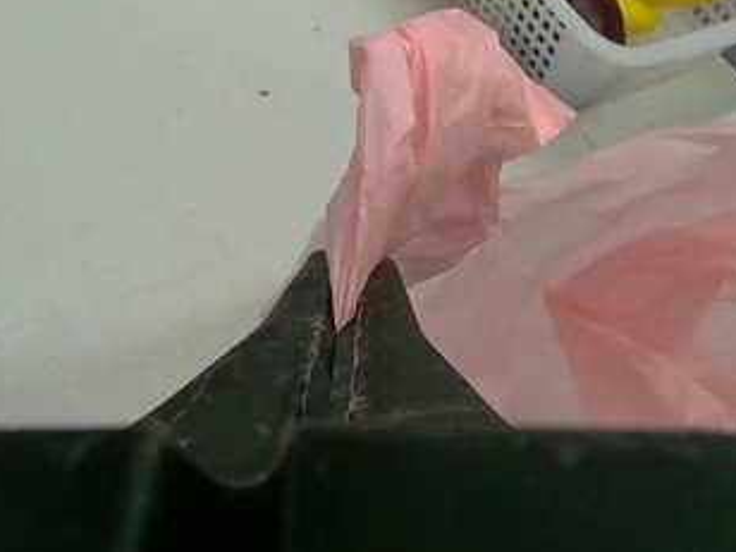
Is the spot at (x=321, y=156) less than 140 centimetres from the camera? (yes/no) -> yes
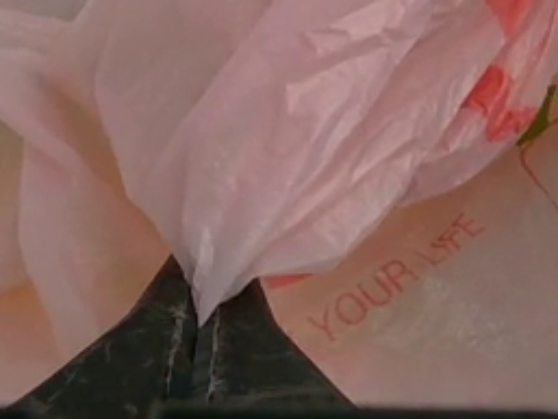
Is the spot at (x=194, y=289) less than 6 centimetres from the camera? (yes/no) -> no
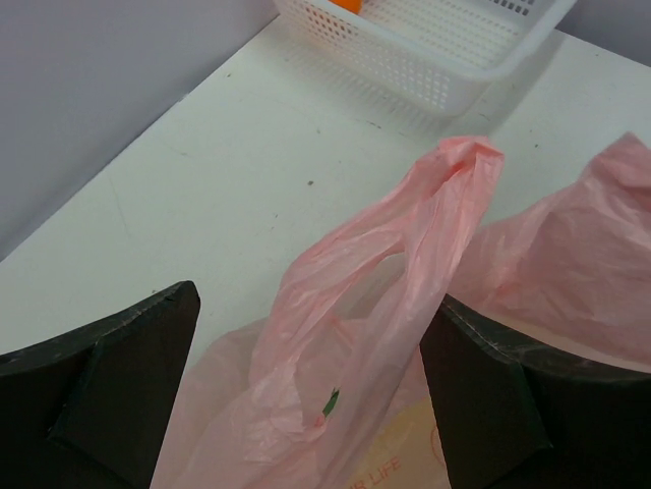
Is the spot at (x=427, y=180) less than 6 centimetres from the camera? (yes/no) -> no
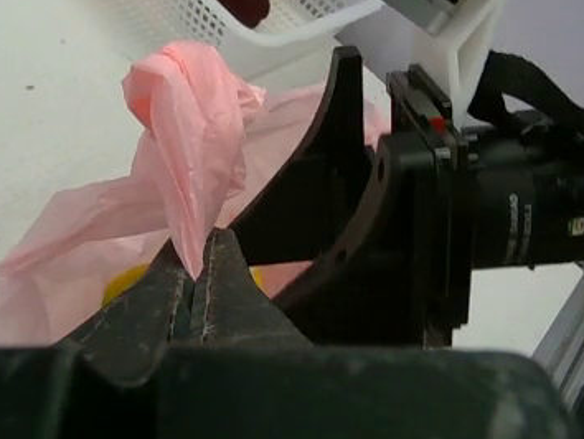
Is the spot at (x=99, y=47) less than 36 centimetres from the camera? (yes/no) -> no
